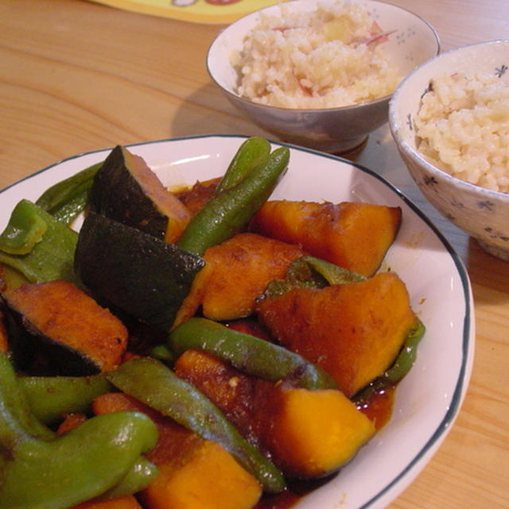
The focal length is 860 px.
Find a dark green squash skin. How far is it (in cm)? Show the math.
Pixel: (134, 270)
Opposite edges: (79, 238), (184, 298)
Size in the image = sqrt((184 - 79)^2 + (298 - 238)^2) = 121 px
True size: about 3.6 cm
Depth = focal length * true size / size in the image = 860 * 3.6 / 121 = 25.6 cm
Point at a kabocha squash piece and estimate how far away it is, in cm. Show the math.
Pixel: (281, 417)
Opposite edges: (176, 364), (355, 452)
Size in the image = sqrt((355 - 176)^2 + (452 - 364)^2) = 199 px
True size: about 5.1 cm
Depth = focal length * true size / size in the image = 860 * 5.1 / 199 = 22.0 cm
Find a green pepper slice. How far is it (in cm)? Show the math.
Pixel: (192, 413)
Opposite edges: (123, 363), (284, 481)
Size in the image = sqrt((284 - 123)^2 + (481 - 363)^2) = 200 px
True size: about 5.3 cm
Depth = focal length * true size / size in the image = 860 * 5.3 / 200 = 22.8 cm
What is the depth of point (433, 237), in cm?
27.0
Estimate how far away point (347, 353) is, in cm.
23.5
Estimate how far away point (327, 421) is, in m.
0.217
